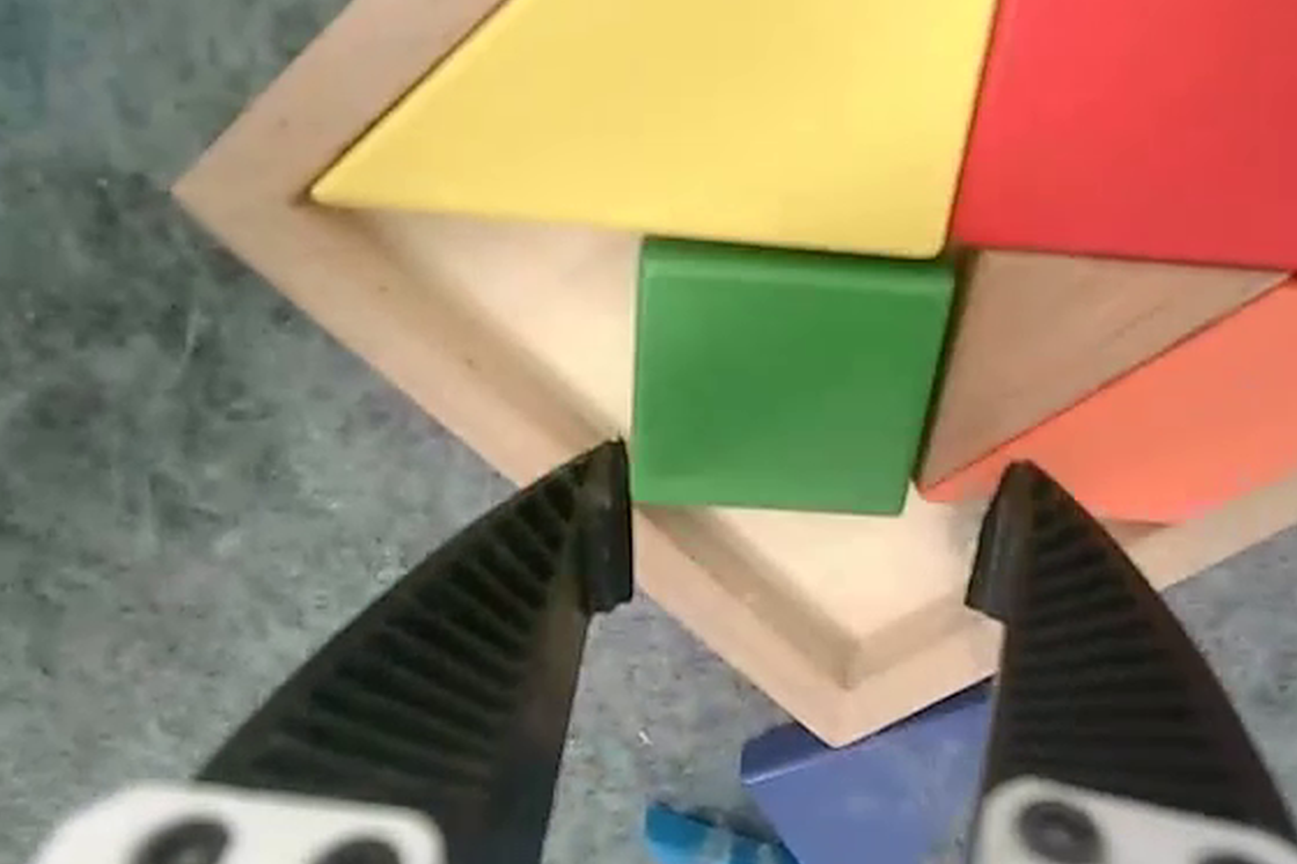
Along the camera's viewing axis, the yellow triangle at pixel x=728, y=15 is 10 centimeters out.
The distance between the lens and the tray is 12 centimeters.
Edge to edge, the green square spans 4 centimeters.
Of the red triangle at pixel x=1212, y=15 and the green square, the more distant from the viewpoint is the green square.
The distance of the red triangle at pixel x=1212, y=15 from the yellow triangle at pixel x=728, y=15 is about 5 centimeters.
